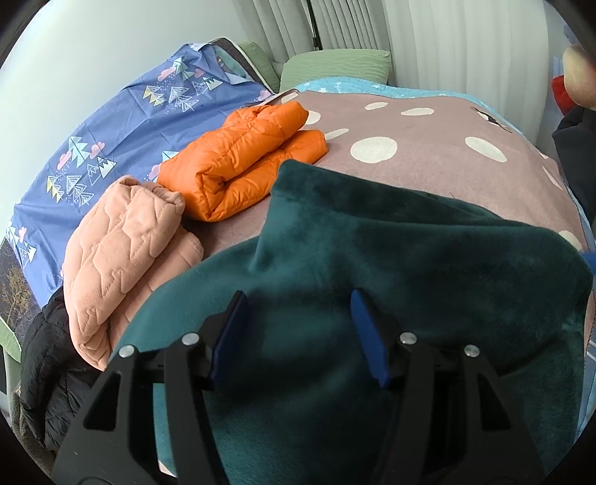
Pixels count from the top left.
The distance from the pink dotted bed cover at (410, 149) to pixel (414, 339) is twenty-seven centimetres.
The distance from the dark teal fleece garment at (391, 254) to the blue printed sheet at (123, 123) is one hundred three centimetres.
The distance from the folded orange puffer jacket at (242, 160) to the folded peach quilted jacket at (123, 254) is seventeen centimetres.
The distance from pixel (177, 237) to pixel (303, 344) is eighteen centimetres.
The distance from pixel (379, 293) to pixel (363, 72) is eighty-two centimetres.
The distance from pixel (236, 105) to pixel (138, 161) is forty-seven centimetres.
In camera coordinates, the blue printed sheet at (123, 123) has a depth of sixty-three centimetres.
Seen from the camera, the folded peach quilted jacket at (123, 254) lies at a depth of seventeen centimetres.
